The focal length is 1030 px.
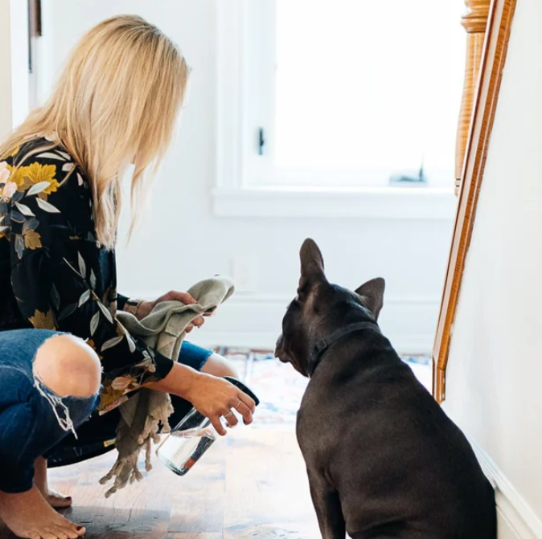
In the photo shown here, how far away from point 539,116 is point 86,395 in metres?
0.91

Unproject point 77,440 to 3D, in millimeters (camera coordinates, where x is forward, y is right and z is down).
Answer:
(2132, -399, 352)

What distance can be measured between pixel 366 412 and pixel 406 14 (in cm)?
271

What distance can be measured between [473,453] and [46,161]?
921mm

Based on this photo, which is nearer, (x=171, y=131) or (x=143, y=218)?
(x=171, y=131)

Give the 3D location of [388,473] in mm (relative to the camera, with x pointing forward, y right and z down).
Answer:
(1720, 190, 332)

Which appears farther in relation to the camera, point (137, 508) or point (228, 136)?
point (228, 136)

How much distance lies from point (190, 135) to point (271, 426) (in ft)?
5.00

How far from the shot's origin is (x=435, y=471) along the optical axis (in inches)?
67.4

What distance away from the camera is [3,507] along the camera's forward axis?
2.04 m

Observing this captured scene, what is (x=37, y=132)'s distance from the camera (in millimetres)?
1974

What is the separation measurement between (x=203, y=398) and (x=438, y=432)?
0.47 metres

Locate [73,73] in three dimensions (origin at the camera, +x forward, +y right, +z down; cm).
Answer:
(196, -38, -38)

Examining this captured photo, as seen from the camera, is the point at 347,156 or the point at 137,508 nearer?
the point at 137,508

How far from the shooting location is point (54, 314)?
190cm

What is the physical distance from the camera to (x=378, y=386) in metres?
1.79

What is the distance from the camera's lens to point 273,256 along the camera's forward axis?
4091 mm

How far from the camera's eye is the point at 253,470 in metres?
2.52

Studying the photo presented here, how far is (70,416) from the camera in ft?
6.23

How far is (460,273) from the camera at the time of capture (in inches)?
81.2

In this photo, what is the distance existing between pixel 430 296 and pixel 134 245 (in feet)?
3.89

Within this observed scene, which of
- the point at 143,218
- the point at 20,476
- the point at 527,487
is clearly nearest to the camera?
the point at 527,487

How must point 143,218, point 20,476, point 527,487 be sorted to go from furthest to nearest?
point 143,218 → point 20,476 → point 527,487
